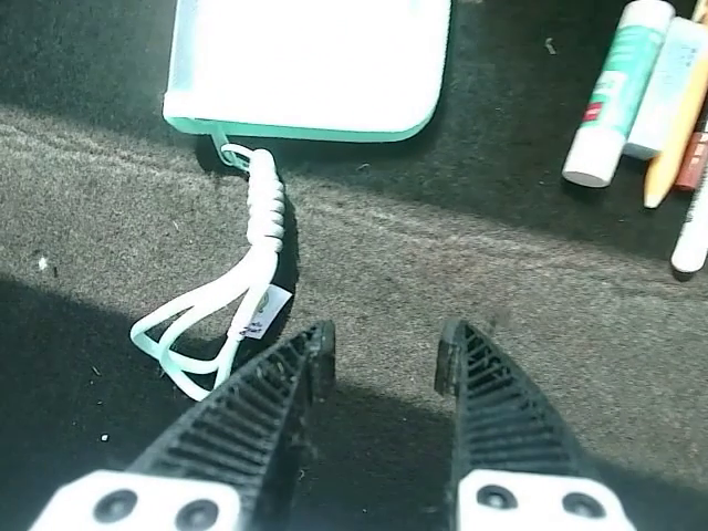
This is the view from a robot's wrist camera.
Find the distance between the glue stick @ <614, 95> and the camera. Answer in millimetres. 234
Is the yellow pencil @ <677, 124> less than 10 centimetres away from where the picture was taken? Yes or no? no
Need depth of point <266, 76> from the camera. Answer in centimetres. 26.4
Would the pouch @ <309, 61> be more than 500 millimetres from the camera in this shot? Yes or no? no
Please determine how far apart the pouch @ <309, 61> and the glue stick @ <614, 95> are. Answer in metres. 0.152
